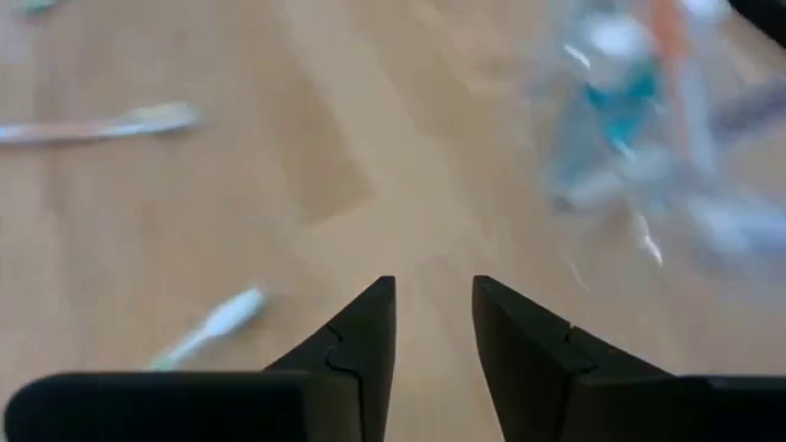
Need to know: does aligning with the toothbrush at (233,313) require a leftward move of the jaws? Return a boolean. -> True
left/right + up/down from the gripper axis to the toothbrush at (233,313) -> Left: 3.8 inches; down: 2.6 inches.
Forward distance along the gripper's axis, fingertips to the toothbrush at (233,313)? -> About 3.4 inches.
